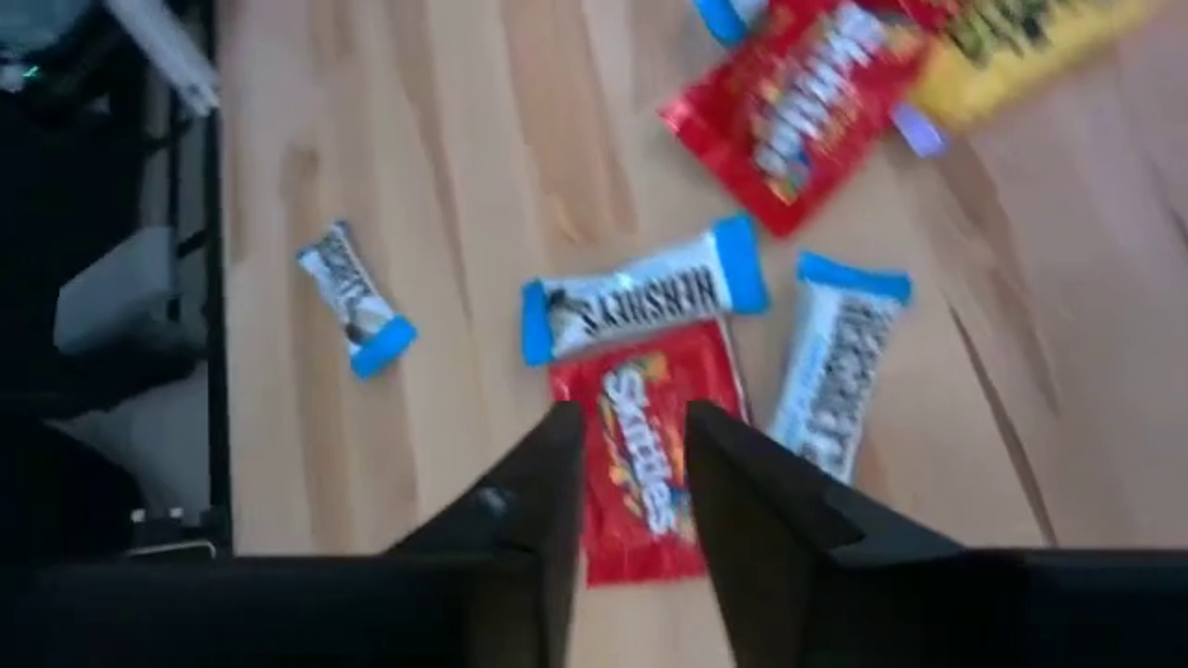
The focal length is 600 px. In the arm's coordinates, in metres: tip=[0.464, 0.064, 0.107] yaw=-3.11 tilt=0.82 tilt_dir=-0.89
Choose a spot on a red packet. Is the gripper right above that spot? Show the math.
Red packet: pixel (639, 446)
Where the gripper would land: (795, 458)
Error right in the picture: about -0.051 m
Error up in the picture: about 0.005 m
Picture right, in the arm's axes = (cos(yaw), sin(yaw)) = (cos(-3.11), sin(-3.11)) = (-1.000, -0.032)
Picture up, in the arm's axes = (-sin(yaw), cos(yaw)) = (0.032, -1.000)
Move = error right * picture right + error up * picture up = -0.051 * (-1.000, -0.032) + 0.005 * (0.032, -1.000) = (0.051, -0.003) m
Goal = tip + move = (0.464, 0.064) + (0.051, -0.003) = (0.515, 0.061) m
Length of the move = sqrt(0.051^2 + (-0.003)^2) = 0.051 m
Lined up (within 0.02 m)? 0.051 >= 0.02, so no
